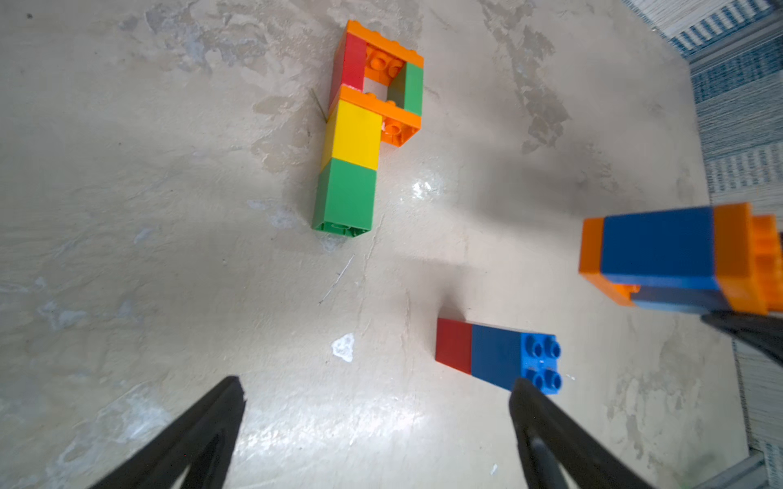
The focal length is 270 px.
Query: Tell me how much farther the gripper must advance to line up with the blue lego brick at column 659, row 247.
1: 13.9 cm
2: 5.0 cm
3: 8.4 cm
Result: 2
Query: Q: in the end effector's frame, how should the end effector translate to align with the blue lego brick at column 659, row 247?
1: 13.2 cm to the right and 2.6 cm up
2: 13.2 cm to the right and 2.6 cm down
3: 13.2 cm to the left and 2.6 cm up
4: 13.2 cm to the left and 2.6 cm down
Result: 1
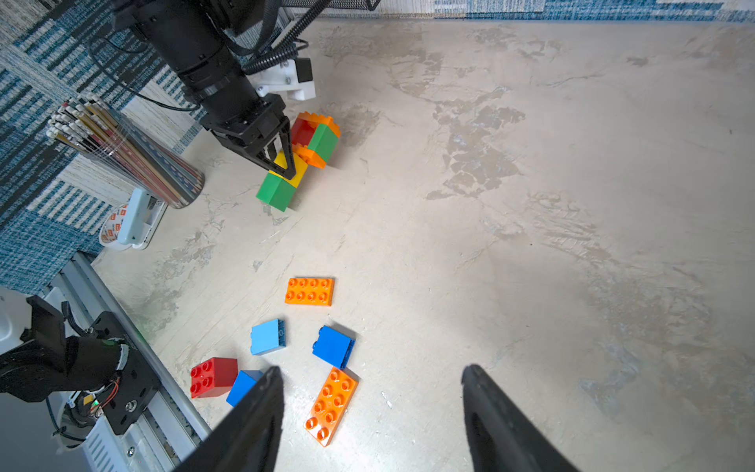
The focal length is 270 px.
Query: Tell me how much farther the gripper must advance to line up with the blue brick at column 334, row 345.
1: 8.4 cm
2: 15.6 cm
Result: 2
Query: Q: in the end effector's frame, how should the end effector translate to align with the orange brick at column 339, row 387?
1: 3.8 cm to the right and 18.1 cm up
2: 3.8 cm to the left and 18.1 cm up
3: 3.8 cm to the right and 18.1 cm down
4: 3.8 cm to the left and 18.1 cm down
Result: 4
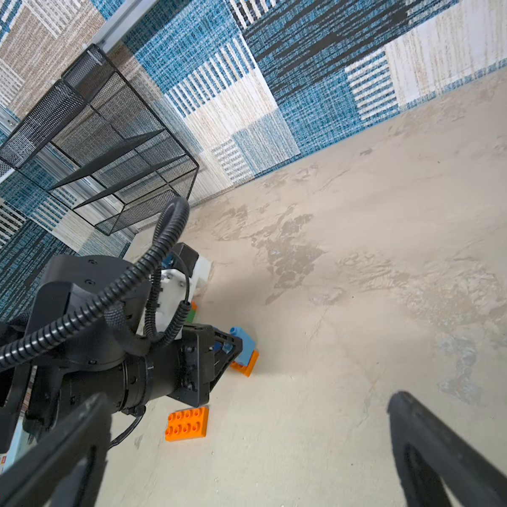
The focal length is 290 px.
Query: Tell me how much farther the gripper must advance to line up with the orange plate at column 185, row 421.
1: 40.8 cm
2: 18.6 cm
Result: 2
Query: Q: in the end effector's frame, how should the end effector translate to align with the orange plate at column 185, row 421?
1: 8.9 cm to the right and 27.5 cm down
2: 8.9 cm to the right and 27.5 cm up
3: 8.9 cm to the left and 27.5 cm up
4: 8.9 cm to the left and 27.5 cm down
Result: 4
